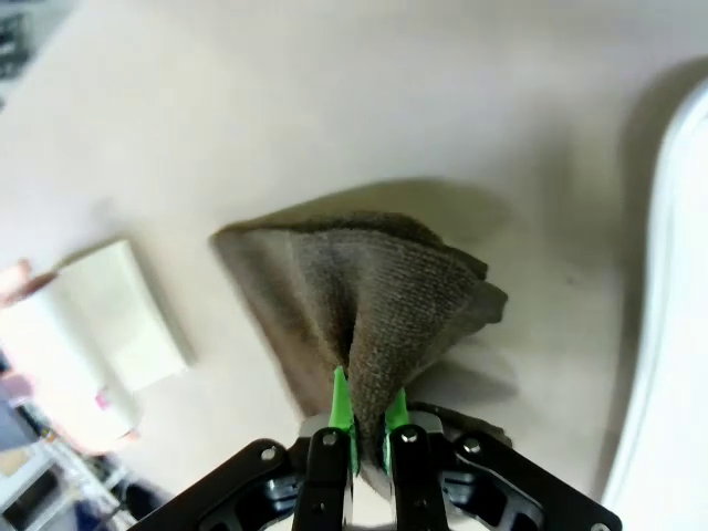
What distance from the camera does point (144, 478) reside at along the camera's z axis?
60.0cm

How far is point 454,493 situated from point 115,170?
259mm

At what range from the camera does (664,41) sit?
0.297 ft

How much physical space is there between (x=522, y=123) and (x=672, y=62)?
0.210 ft

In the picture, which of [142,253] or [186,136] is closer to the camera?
[186,136]

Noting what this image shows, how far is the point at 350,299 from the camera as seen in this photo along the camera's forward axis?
132 mm

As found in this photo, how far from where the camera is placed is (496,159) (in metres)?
0.138

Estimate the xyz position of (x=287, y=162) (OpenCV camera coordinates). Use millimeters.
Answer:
(-30, -50, 174)

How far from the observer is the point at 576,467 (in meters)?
0.186

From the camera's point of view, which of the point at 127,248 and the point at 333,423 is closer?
the point at 333,423

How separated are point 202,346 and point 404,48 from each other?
0.234 m

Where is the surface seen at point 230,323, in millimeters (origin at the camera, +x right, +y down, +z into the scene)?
(-78, 32, 246)

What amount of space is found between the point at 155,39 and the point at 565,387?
0.885 ft

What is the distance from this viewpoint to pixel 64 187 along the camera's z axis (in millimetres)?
265

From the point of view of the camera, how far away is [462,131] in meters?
0.138

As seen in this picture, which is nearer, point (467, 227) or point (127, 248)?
point (467, 227)

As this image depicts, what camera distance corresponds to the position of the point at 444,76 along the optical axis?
13.1 cm
